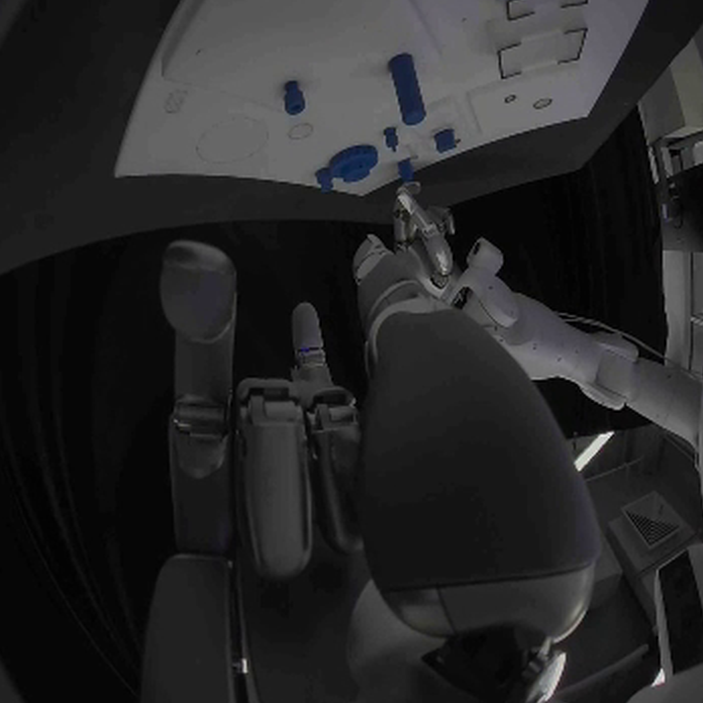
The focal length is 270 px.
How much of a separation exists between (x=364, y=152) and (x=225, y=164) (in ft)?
0.506

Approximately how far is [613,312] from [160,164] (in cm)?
170.5

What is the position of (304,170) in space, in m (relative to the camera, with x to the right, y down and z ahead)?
(-0.061, -0.178, 0.304)

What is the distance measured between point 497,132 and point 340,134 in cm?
21.9

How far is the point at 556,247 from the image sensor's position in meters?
1.087

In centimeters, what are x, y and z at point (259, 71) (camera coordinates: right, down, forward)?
(-5.6, -12.9, 12.1)

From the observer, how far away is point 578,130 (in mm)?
277

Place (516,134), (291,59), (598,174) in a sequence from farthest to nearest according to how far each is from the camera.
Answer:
(598,174) > (516,134) > (291,59)

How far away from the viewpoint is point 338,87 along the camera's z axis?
0.513 feet

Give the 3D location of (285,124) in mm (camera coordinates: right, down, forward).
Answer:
(-60, -158, 202)

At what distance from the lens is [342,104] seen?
176mm

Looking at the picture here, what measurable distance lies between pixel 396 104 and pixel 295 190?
0.651 feet

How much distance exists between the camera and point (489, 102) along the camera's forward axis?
208mm

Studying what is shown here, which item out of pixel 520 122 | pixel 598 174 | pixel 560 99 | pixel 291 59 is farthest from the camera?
pixel 598 174

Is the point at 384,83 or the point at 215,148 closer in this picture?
the point at 384,83

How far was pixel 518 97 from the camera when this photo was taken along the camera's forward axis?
0.196m

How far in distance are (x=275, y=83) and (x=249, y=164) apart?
0.129 meters

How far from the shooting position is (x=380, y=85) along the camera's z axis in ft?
0.535

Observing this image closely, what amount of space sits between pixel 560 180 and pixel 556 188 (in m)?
0.041

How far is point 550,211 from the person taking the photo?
1.062 m

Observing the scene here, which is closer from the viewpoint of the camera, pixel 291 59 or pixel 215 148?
pixel 291 59

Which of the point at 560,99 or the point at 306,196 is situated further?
the point at 306,196

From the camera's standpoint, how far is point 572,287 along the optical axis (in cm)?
108.3
